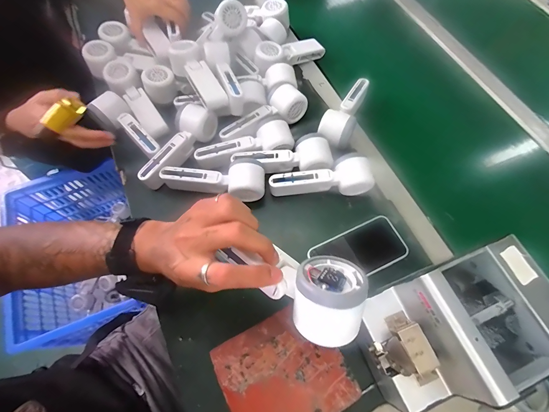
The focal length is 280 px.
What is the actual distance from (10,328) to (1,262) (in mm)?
517

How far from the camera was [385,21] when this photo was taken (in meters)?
0.809

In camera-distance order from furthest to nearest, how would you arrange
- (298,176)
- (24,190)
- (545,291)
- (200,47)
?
(24,190) > (200,47) > (298,176) > (545,291)

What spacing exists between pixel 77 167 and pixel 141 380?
694 millimetres

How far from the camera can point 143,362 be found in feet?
1.634

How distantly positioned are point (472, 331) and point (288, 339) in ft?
0.652

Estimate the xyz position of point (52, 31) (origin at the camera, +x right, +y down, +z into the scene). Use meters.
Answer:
(-0.929, -0.730, 1.178)

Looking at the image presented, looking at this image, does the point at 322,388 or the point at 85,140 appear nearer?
the point at 322,388

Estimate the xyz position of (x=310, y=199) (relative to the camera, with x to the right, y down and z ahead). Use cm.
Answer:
(6.3, -1.2, 49.5)

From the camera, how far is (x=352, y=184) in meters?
0.445

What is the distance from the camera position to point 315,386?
1.101 feet

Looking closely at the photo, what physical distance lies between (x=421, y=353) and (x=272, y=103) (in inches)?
17.07

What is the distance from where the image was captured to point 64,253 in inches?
12.62

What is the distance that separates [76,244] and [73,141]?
0.218 metres

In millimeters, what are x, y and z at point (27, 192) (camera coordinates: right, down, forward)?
(-723, -38, 823)

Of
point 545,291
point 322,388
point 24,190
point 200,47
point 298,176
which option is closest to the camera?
point 545,291

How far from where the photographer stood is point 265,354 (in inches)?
13.79

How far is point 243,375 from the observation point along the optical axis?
33.9cm

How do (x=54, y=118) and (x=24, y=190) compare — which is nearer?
(x=54, y=118)

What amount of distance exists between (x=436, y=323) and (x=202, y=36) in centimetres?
59.2

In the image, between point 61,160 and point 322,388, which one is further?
point 61,160

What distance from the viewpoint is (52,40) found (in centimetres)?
121.9

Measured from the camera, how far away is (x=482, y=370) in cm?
25.4
